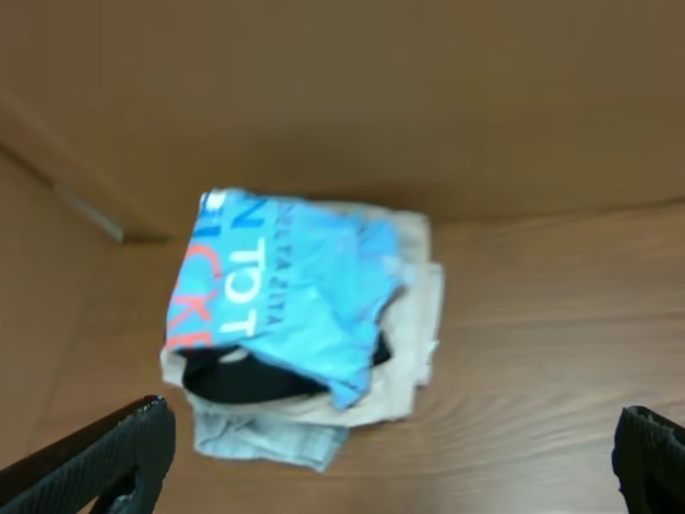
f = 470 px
(1) How far ahead of the fingertips is the blue cloth located at [288, 283], measured along the gripper's pointing direction, in inches? Answer in a sentence.
Solution: Depth-wise, along the approach, the blue cloth located at [288, 283] lies in front of the fingers by 13.0 inches.
(2) how far is the blue cloth located at [288, 283] off the gripper centerline, left or right, in inches? Answer in a sentence.
Solution: To line the gripper up with the blue cloth located at [288, 283], it needs to move 4.2 inches to the left.
(3) Give the horizontal offset in the image from the fingertips to the black garment located at [244, 380]. [inches] Answer in a sentence.
Solution: I need to move sideways to line up with the black garment located at [244, 380], and the move is 5.7 inches to the left.
